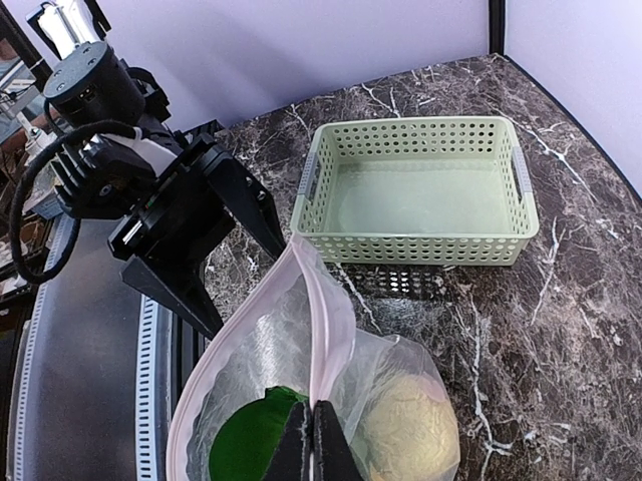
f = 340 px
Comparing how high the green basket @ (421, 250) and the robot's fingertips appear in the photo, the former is higher.
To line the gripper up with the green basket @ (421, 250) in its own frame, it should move 13.0 cm to the right and 9.3 cm down.
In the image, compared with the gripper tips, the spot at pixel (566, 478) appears lower.
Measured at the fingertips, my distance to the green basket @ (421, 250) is 33.4 cm.
